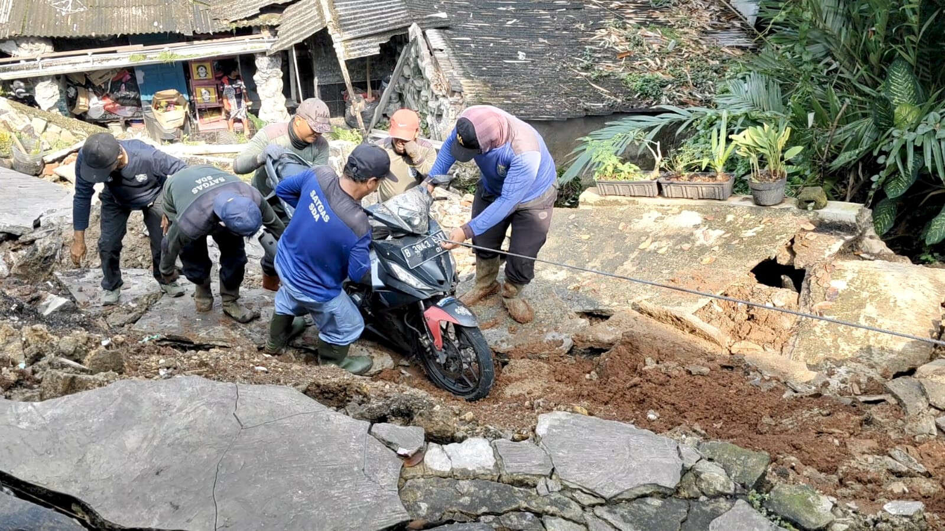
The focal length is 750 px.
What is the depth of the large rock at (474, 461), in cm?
329.9
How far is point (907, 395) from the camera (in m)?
4.246
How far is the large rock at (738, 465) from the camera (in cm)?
342.6
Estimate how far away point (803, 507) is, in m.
3.141
